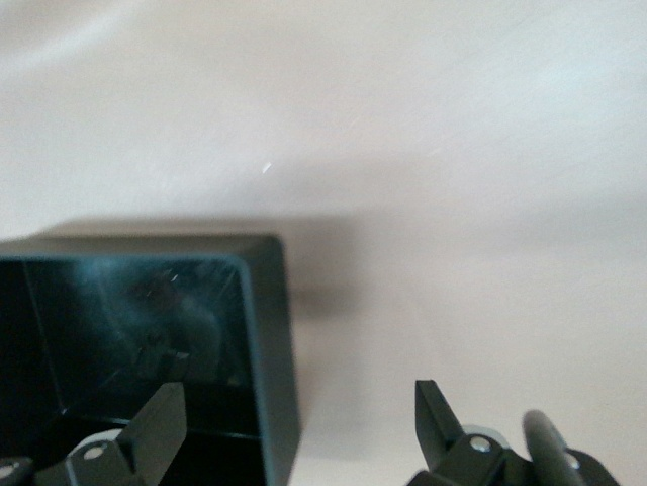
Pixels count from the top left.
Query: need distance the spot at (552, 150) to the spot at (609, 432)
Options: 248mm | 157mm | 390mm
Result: 248mm
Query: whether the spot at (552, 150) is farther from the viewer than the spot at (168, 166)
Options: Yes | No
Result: No
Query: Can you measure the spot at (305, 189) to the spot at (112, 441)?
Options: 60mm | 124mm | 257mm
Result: 257mm
